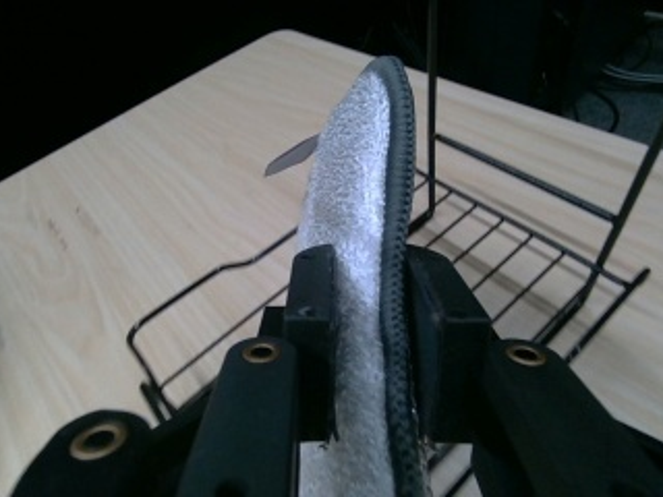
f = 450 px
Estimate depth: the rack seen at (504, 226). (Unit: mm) Approx. 283 mm
